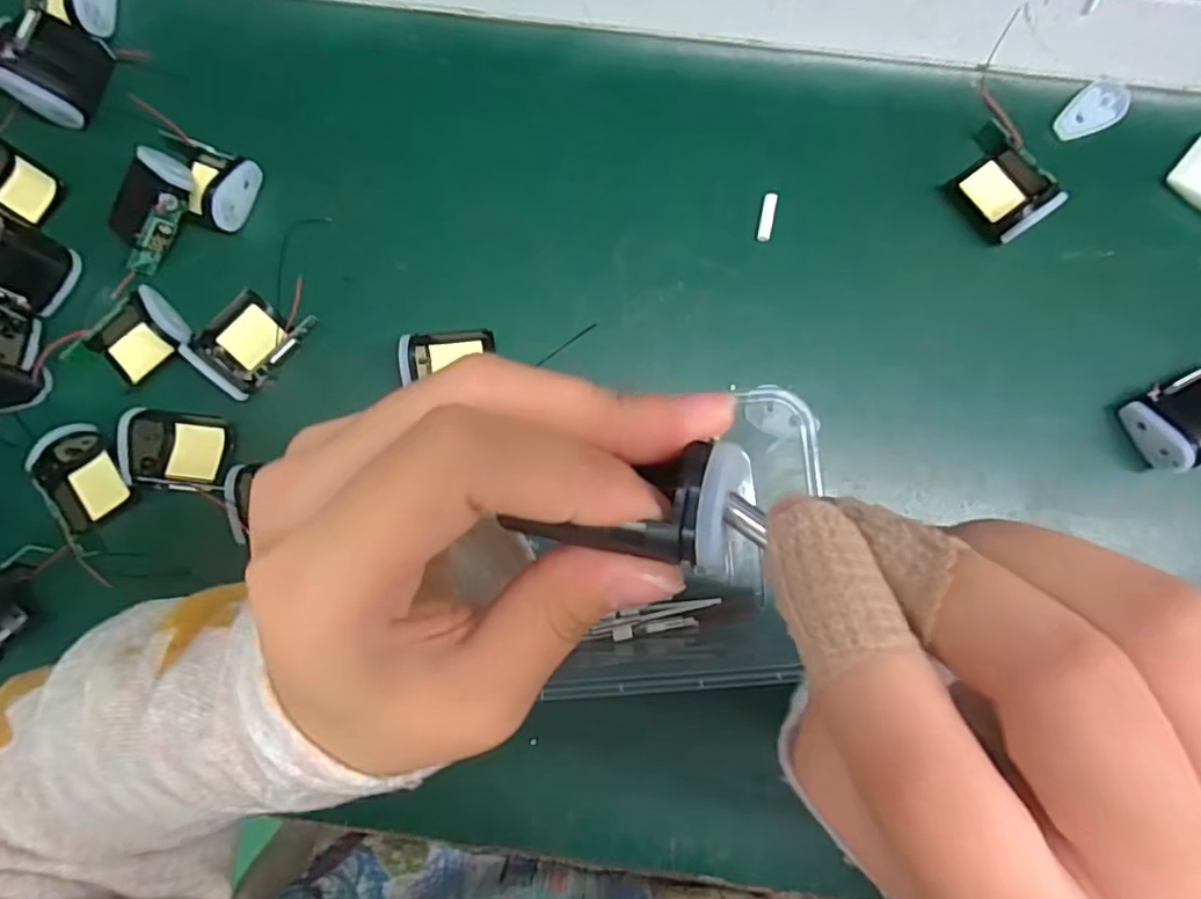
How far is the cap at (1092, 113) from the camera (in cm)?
32.4
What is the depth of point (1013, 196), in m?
0.305
